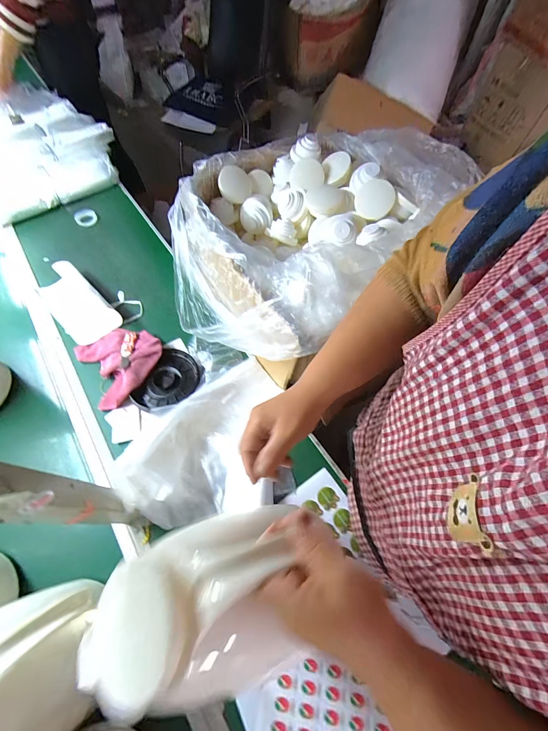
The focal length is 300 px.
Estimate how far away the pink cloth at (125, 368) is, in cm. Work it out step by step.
Endpoints: (81, 362), (149, 333)
Real size: about 15.7 cm
Apparent size = sqrt((149 - 81)^2 + (362 - 333)^2) = 74 px
Distance from the camera = focal length * real size / apparent size = 300 * 15.7 / 74 = 63.6 cm
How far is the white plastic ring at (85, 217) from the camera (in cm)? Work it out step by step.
Endpoints: (73, 218), (98, 218)
Real size: about 7.3 cm
Apparent size = 98 - 73 = 25 px
Distance from the camera = focal length * real size / apparent size = 300 * 7.3 / 25 = 87.6 cm
